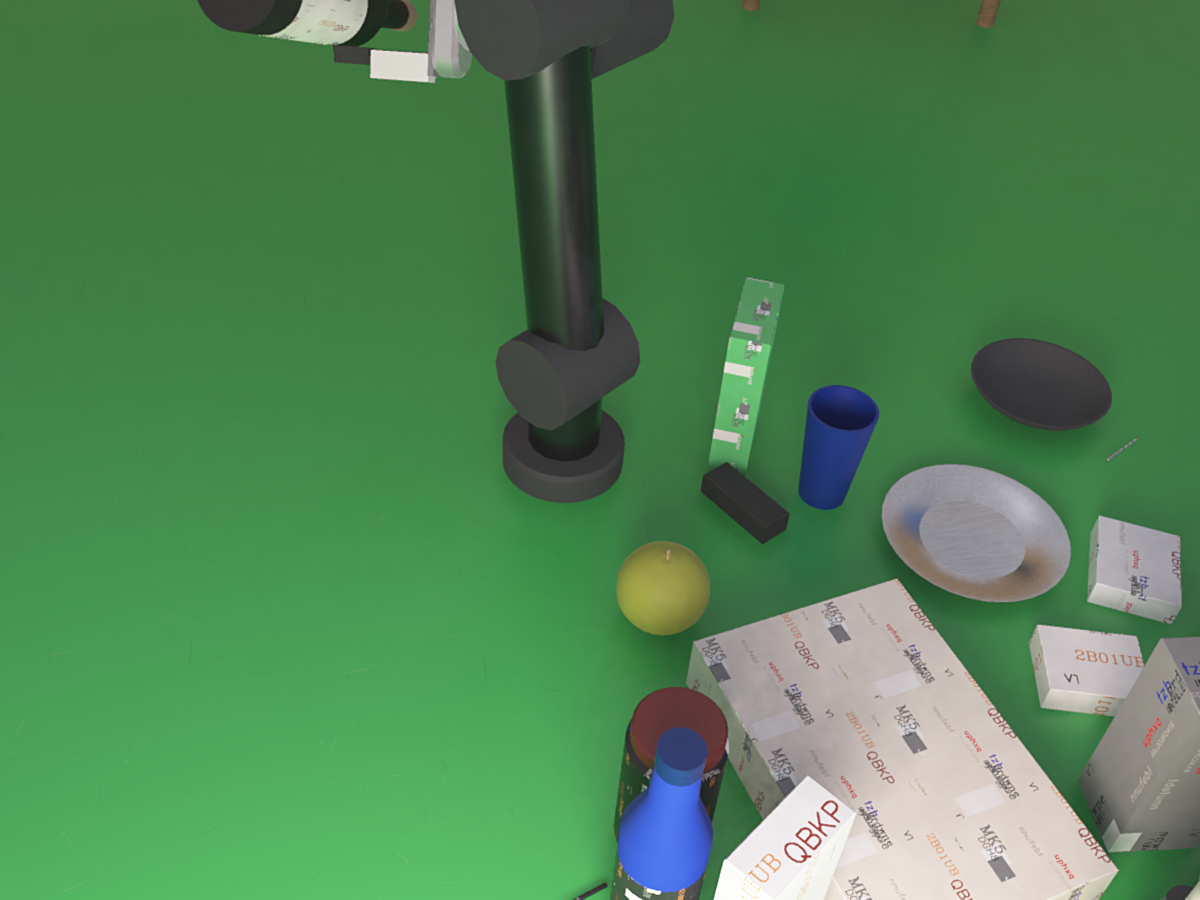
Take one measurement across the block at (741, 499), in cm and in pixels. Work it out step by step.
Physical size: about 9.1 cm
Opposite edges: (708, 472), (780, 532)
Size in the image = sqrt((780 - 708)^2 + (532 - 472)^2) = 94 px
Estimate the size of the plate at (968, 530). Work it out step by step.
Physical size: about 17.5 cm
Opposite edges: (884, 502), (1068, 563)
Size in the image = sqrt((1068 - 884)^2 + (563 - 502)^2) = 194 px
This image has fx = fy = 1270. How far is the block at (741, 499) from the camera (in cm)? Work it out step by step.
Distance = focal length * physical size / size in the image = 1270 * 9.1 / 94 = 122.9 cm
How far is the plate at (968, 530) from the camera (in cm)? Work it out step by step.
Distance = focal length * physical size / size in the image = 1270 * 17.5 / 194 = 114.6 cm
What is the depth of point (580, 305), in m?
1.090
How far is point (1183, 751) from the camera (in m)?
0.881
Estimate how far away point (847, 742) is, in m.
0.966
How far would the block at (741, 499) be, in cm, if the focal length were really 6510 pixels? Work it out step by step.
Distance = focal length * physical size / size in the image = 6510 * 9.1 / 94 = 630.2 cm
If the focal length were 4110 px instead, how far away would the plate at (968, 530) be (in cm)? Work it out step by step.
Distance = focal length * physical size / size in the image = 4110 * 17.5 / 194 = 370.7 cm
